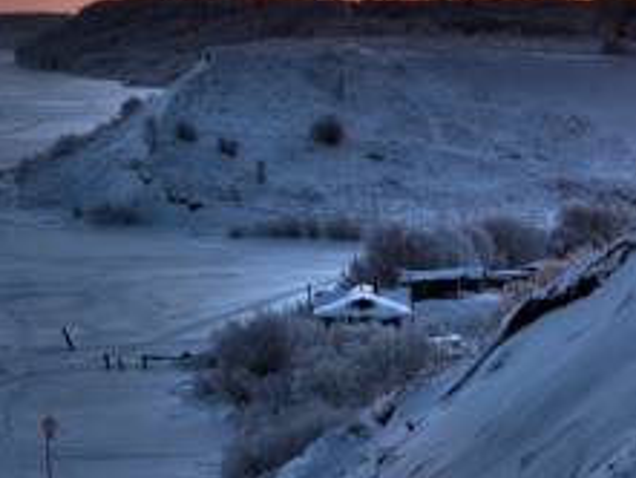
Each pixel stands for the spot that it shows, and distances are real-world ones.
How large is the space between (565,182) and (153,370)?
30797 millimetres

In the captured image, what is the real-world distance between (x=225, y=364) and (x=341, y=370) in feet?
17.3

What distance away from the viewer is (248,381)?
128ft

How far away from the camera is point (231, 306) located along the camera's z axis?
51.4 m

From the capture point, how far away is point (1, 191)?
80.0 metres

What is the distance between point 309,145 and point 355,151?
5.98ft

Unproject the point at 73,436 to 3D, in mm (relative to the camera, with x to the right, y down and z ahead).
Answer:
(-4277, 3553, 37520)

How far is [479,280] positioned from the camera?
156ft

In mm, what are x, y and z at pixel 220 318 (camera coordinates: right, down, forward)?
(-2264, 1912, 49544)

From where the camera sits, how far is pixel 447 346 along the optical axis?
3593cm

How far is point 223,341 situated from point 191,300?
1041 centimetres

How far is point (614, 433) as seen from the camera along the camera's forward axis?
1323 centimetres

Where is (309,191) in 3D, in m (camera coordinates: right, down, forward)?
(-0.23, -1.69, 72.41)

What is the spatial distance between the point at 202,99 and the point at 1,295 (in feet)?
94.3

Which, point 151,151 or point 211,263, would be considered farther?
point 151,151

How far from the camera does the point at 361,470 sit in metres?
16.8

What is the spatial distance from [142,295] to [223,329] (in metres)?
9.59

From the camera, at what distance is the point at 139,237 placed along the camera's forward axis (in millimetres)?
66974

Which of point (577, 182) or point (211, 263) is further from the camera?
point (577, 182)

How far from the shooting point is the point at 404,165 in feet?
248
